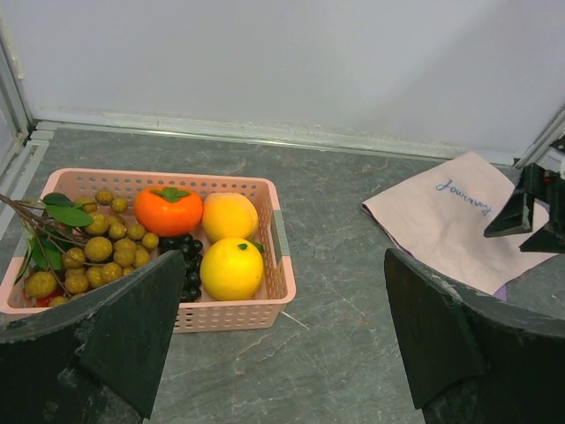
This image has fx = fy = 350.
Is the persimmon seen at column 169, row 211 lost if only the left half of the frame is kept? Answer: No.
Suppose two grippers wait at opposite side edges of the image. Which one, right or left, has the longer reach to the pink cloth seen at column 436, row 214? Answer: Left.
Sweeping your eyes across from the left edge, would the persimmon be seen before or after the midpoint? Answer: Before.
